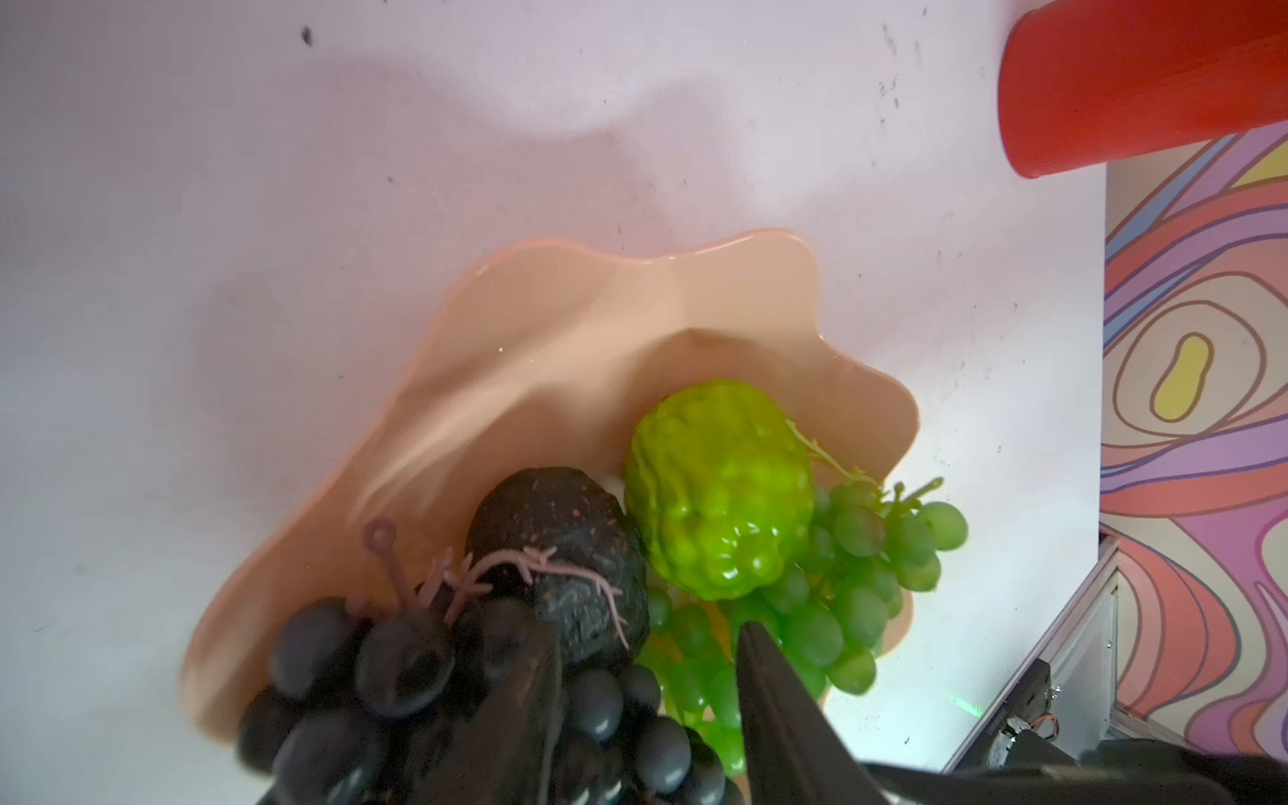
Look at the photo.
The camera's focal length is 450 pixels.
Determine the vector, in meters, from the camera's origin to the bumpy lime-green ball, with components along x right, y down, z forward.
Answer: [0.023, 0.028, 0.144]
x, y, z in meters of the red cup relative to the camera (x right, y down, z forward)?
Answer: [0.287, -0.168, 0.260]
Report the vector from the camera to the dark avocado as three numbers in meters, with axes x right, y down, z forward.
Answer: [-0.026, 0.041, 0.133]
